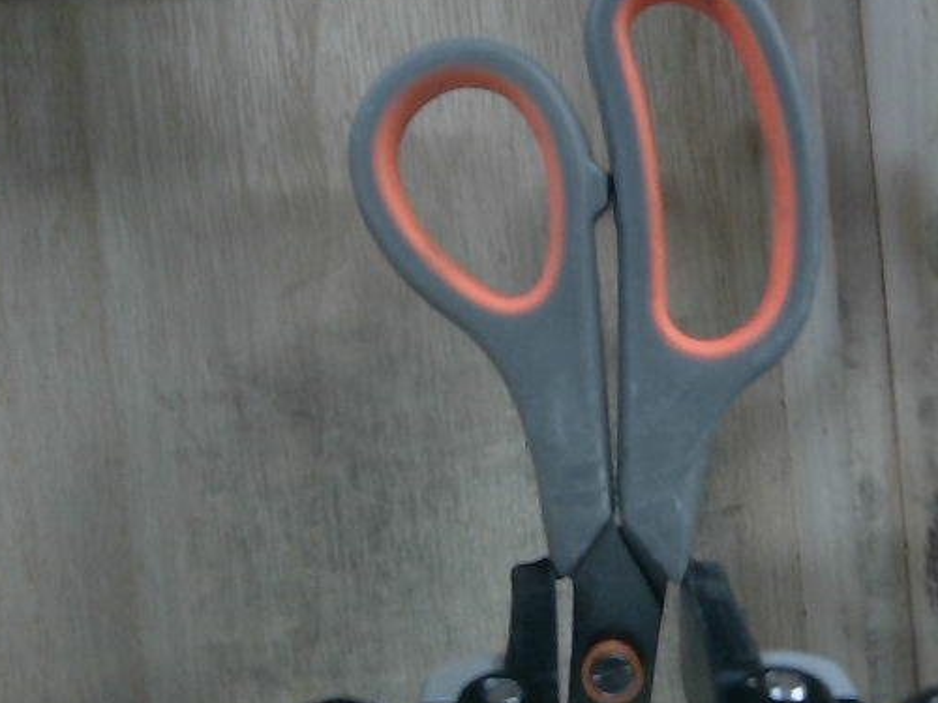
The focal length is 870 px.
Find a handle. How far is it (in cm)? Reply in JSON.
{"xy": [681, 379], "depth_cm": 14.0}
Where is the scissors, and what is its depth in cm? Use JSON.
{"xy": [618, 533], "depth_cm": 14.4}
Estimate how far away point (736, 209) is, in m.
0.20
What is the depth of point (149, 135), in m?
0.20
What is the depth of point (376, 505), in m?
0.20
